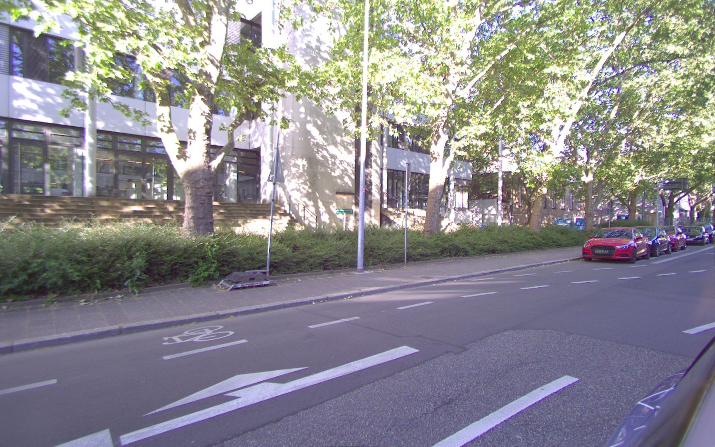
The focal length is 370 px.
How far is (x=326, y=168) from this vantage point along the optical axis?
1981cm

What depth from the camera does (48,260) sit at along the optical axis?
20.4ft

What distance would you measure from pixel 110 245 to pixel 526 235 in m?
17.3

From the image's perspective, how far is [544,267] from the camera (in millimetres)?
12852

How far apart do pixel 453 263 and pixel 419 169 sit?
2035cm

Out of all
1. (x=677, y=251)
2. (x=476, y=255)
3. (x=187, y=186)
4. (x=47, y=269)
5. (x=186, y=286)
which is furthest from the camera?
(x=677, y=251)

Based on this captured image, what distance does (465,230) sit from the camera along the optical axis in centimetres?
1672

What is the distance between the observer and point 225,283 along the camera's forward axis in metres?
7.92

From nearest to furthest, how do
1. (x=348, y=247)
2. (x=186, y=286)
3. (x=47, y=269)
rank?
(x=47, y=269), (x=186, y=286), (x=348, y=247)

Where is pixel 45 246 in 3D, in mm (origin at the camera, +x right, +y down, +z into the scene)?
(-5067, 431, 6104)

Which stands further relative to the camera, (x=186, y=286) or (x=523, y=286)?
(x=523, y=286)

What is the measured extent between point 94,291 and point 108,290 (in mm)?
207

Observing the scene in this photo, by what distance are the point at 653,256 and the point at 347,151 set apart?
1524cm

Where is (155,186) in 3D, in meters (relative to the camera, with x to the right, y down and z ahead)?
(-11.83, -1.89, 22.14)

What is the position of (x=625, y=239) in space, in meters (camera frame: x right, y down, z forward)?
(10.88, 0.78, 14.72)

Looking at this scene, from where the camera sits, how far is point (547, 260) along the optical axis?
569 inches

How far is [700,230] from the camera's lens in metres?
27.7

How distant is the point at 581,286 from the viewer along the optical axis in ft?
28.8

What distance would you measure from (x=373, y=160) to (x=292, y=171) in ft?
17.7

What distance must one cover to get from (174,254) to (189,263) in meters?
0.46

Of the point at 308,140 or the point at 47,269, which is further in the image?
the point at 308,140

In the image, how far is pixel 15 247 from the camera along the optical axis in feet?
20.8
